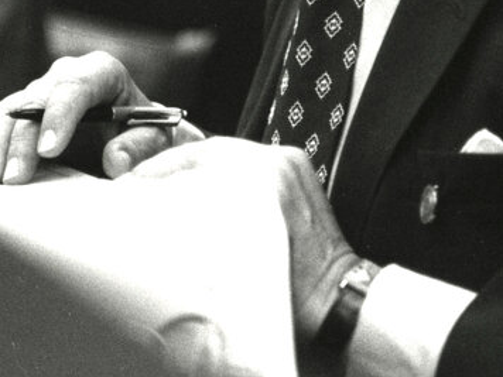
How far into the scene is the wristwatch at 345,308, counting from the camera in m? Number only.
1.41
If I'm looking through this camera, how far away is the ballpoint pen at 117,115 in m? Number only.
1.51
Looking at the picture, what's the actual width of the ballpoint pen at 117,115 in m? Number only.
0.01
